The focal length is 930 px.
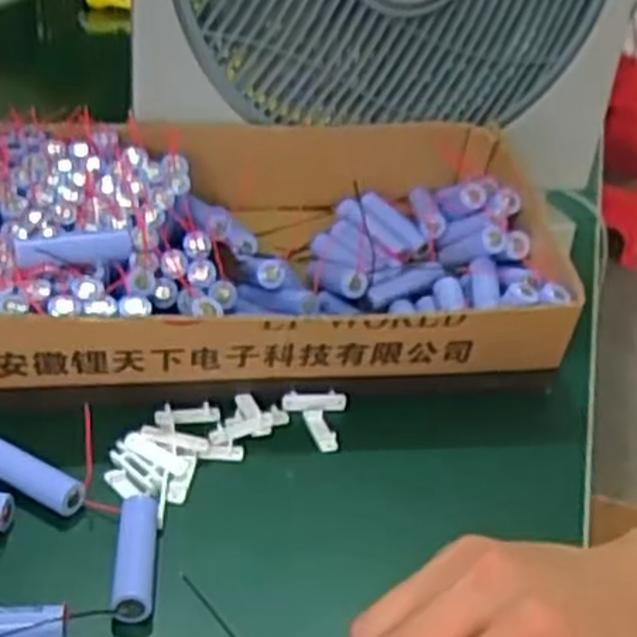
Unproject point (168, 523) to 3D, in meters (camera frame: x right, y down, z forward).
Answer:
(-0.074, 0.101, 0.456)

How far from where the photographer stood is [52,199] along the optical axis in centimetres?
58.0

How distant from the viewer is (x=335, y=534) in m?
0.48

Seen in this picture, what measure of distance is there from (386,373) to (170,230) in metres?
0.16

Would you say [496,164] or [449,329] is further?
[496,164]

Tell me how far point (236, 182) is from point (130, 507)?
300mm

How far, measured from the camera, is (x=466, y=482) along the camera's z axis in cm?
52.3

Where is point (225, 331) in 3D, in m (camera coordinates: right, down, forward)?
(-0.050, 0.007, 0.504)

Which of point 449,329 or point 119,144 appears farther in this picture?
point 119,144

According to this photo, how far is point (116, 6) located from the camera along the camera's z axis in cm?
134.2

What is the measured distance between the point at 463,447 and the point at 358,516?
80 mm

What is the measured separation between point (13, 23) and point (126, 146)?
2.730 feet

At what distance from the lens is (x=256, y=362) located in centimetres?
52.6

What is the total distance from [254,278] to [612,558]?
12.55 inches

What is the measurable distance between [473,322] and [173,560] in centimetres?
21.6

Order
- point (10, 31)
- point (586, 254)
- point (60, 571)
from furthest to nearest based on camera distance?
1. point (10, 31)
2. point (586, 254)
3. point (60, 571)

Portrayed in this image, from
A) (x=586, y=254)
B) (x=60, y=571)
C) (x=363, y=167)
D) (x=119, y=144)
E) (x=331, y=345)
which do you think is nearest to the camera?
(x=60, y=571)

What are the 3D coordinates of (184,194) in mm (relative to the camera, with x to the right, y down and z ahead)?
(-87, -81, 607)

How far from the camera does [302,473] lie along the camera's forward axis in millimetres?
500

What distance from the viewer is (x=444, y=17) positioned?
678 millimetres

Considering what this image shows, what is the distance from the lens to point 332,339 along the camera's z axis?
1.715 feet

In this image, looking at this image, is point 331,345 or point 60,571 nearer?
point 60,571

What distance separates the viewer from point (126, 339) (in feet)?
1.62
